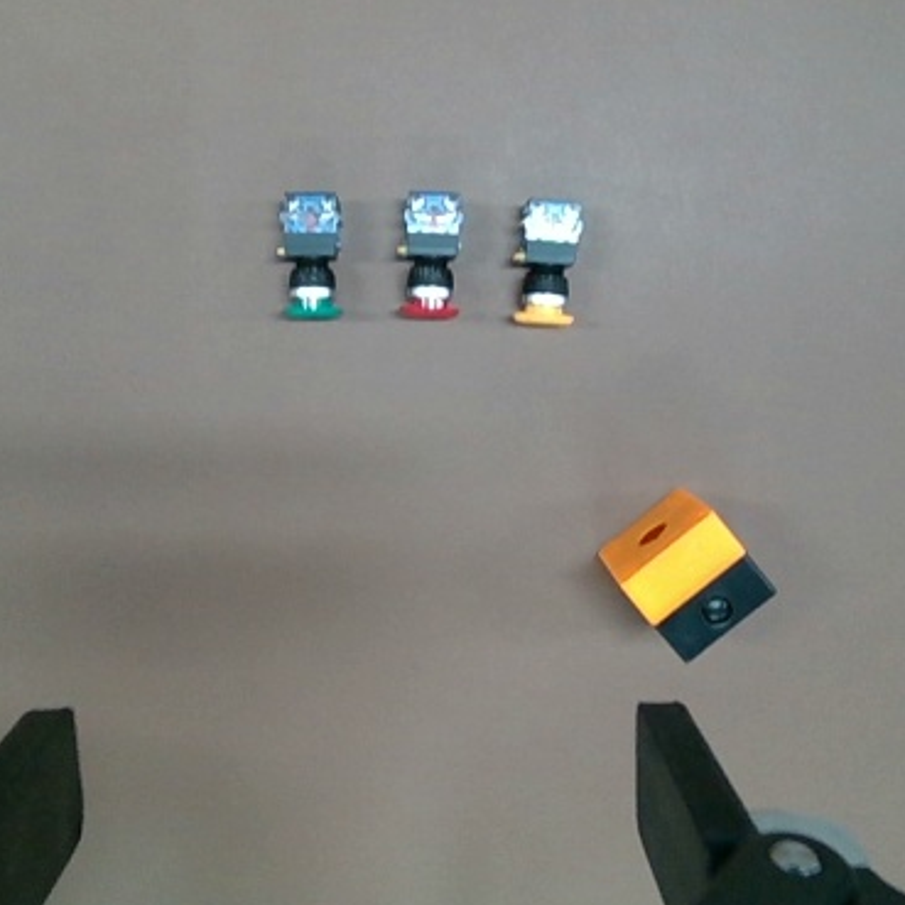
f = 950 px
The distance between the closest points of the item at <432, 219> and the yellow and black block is 176 mm.
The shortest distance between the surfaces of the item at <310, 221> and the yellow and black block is 224 mm.
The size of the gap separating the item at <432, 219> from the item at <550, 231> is 37 mm.
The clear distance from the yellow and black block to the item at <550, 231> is 126 mm.
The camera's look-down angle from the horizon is 80°.
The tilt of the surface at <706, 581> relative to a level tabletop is 1°.
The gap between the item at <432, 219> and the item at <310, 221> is 37 mm.
